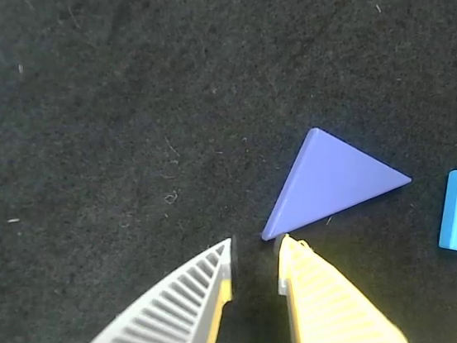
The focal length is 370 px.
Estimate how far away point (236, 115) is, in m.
0.15
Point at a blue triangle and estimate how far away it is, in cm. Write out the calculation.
Position in the image: (333, 177)
Edge pixels: (306, 136), (337, 212)
Span in pixels = sqrt((337 - 306)^2 + (212 - 136)^2) = 82 px
Actual span: about 3.3 cm
Distance = focal length * actual span / span in pixels = 370 * 3.3 / 82 = 14.9 cm
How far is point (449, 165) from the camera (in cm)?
16.8
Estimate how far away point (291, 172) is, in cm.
15.2
